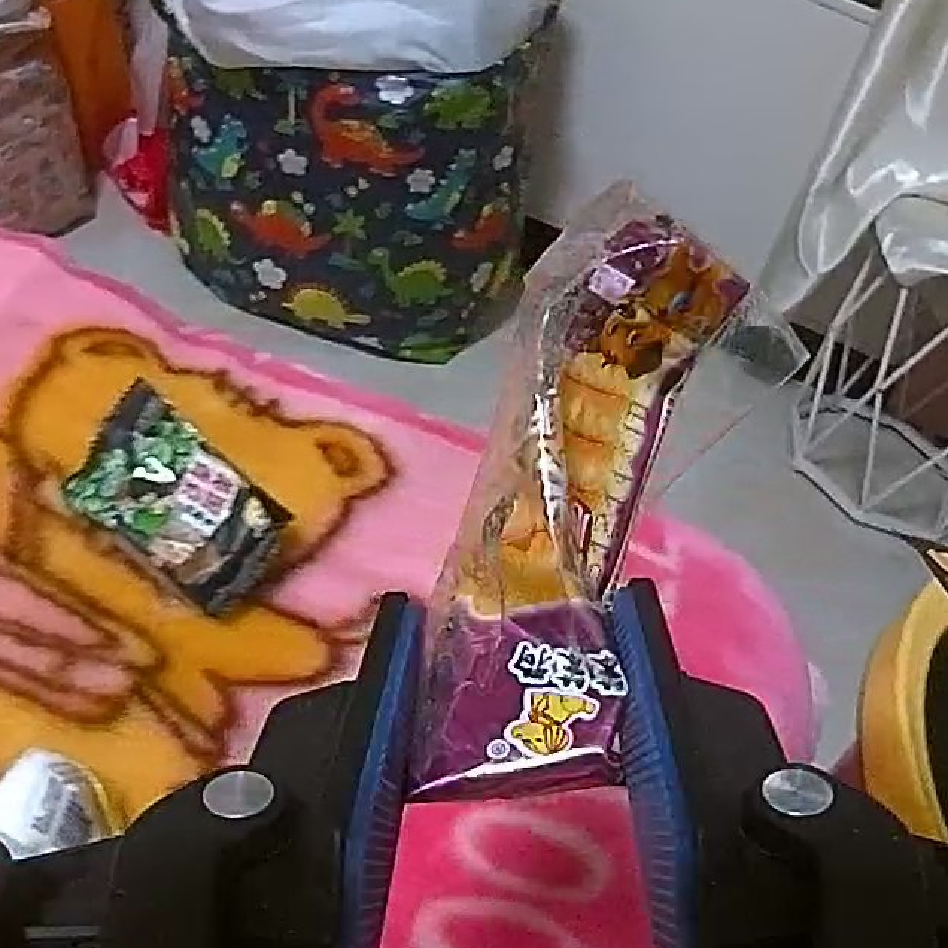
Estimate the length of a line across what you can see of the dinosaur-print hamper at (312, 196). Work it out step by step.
Actual size ≈ 50.0 cm
Edge pixels: (170, 195), (522, 199)
Size in the image = √((522 - 170)² + (199 - 195)²) = 352 px
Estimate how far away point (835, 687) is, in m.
1.003
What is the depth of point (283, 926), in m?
0.066
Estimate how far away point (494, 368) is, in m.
1.361
